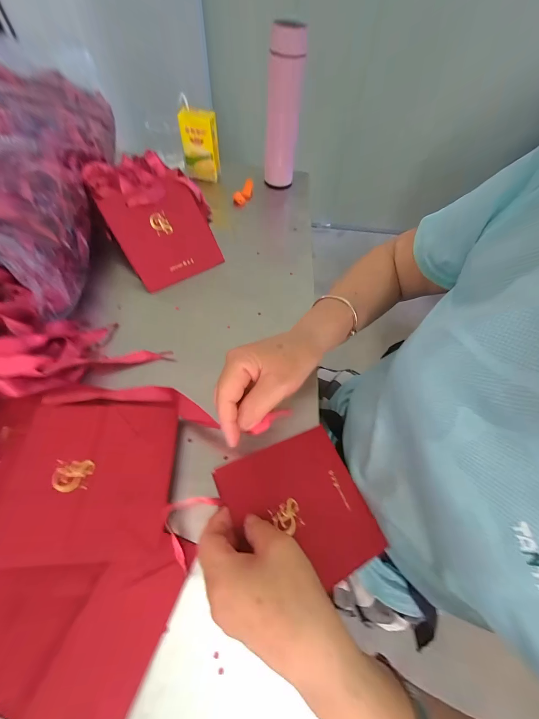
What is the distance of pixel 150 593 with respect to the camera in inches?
8.66

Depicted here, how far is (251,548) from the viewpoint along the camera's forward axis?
19.8 centimetres

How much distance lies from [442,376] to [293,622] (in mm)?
194

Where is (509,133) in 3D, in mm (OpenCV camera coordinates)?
(1073, -996, 1189)

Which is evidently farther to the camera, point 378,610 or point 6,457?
point 378,610

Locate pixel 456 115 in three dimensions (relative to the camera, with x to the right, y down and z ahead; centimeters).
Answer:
(70.1, -90.3, 100.4)

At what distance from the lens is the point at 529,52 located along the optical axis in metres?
0.94

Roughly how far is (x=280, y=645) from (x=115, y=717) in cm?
16.5

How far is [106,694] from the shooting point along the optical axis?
19.1cm

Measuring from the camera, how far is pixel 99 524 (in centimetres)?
22.8

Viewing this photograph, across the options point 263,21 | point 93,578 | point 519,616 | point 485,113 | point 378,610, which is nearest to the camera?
point 519,616

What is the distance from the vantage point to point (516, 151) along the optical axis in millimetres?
1247

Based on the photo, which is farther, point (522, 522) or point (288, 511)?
point (288, 511)

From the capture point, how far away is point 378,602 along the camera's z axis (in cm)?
33.9

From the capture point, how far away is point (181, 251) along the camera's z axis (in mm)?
445

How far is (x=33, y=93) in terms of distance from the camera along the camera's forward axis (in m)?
0.46

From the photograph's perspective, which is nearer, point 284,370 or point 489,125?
point 284,370

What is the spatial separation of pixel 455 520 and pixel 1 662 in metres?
0.35

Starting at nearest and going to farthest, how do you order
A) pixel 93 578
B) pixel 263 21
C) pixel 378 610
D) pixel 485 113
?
pixel 93 578, pixel 263 21, pixel 378 610, pixel 485 113

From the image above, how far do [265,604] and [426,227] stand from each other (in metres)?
0.36

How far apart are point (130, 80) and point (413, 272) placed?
650mm

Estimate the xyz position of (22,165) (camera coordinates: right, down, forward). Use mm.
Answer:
(-338, -262, 373)

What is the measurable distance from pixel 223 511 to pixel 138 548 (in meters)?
0.08
